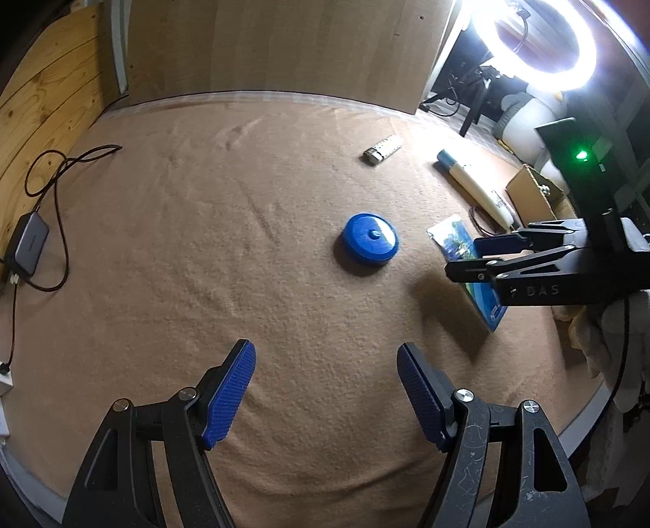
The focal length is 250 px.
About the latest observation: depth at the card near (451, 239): 224 mm
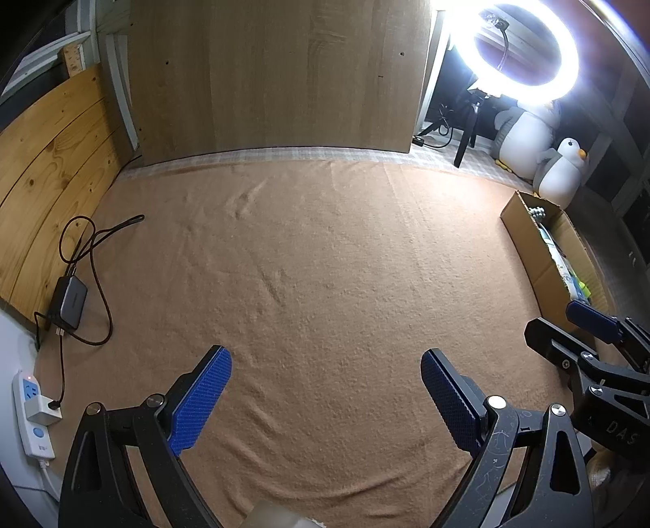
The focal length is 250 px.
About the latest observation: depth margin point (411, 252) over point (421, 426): 117 mm
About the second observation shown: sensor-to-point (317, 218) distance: 340 mm
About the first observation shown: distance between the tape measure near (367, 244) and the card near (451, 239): 90 mm
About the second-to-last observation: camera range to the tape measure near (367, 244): 213 mm
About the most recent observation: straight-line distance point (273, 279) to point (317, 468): 208 mm
